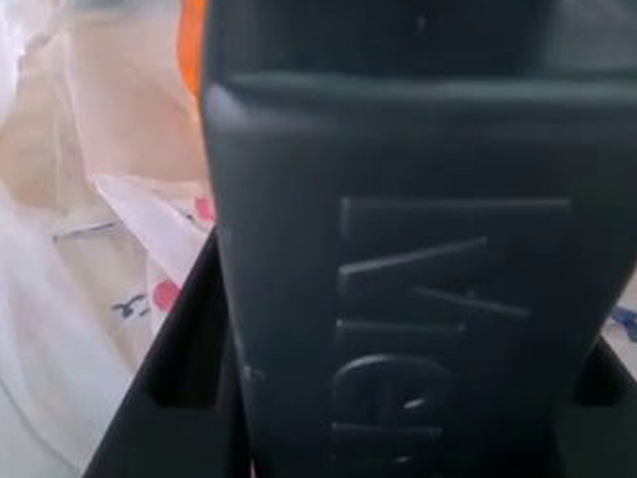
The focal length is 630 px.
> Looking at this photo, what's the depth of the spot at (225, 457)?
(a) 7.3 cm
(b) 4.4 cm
(a)
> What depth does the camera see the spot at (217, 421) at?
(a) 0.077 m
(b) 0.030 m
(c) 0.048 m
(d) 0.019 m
(a)
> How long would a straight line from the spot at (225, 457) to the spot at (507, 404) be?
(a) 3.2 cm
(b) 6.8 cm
(a)
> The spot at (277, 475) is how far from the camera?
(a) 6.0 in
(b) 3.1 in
(b)
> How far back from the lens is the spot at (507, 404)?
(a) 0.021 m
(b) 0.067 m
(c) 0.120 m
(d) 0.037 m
(b)
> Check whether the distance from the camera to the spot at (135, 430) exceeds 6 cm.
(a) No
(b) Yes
(b)
